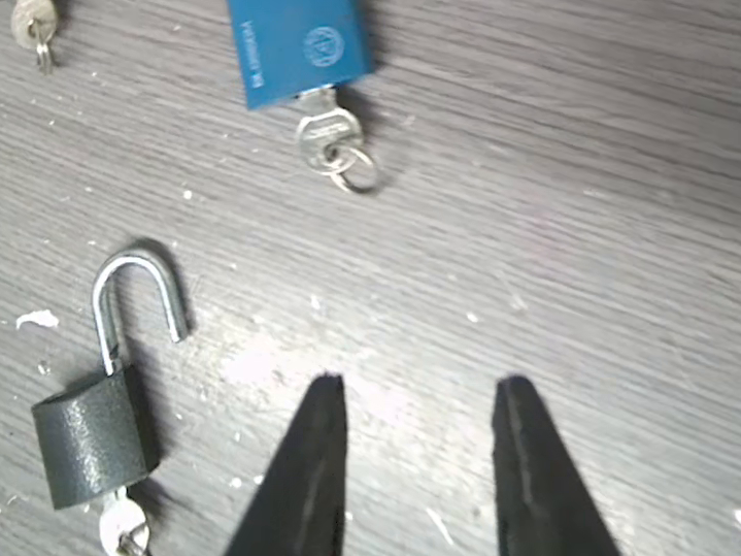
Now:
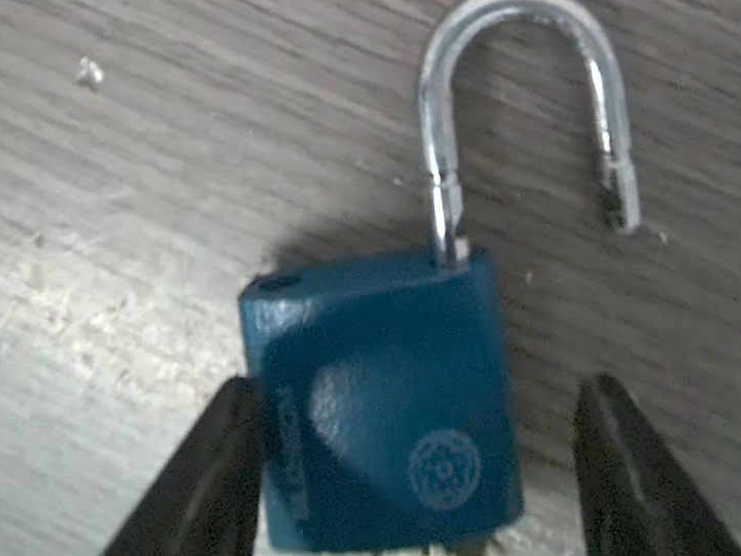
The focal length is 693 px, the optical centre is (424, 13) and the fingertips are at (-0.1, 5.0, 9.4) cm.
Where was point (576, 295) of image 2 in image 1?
out of view
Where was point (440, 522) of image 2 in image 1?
[323, 74]
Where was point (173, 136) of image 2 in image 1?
out of view
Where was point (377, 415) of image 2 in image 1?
[287, 23]
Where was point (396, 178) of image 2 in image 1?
out of view
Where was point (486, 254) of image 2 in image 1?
out of view
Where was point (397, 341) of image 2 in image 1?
out of view
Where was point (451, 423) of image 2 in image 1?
[325, 23]
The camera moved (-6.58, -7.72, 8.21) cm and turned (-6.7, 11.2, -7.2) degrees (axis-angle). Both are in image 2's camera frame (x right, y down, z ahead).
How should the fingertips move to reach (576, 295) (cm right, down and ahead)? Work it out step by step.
Same point in image 1: out of view, so can't triangulate
Depth by eye ≈ 10.7 cm
Right of the camera ≈ 2.4 cm
Down from the camera ≈ 4.1 cm
From the fingertips = (right, down, depth) − fingertips = (2.4, 4.1, 10.7) − (-0.1, 5.0, 9.4) = (2.5, -0.9, 1.3) cm
Between the fingers? no
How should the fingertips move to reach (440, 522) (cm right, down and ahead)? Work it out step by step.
Same point in image 1: (323, 74)
Lens distortion: small
With the camera's turn undone = (323, 74) rotated by (6.7, -11.2, 7.2) degrees = (177, -29)
Parallax in y = -29 − 522 = -551 px
Pixels from centre = -29 − 13 = -42 px
Depth = (focal length × move down − pixels from centre × move ahead) / parallax = (693 × (-7.72) − (-42) × 8.21) / (-551) = (-5349.96 − (-344.82)) / (-551) = -5005.14 / (-551) = 9.1 cm
Right of the camera ≈ 0.2 cm
Down from the camera ≈ 6.2 cm
From the fingertips = (right, down, depth) − fingertips = (0.2, 6.2, 9.1) − (-0.1, 5.0, 9.4) = (0.3, 1.2, -0.3) cm
Between the fingers? yes
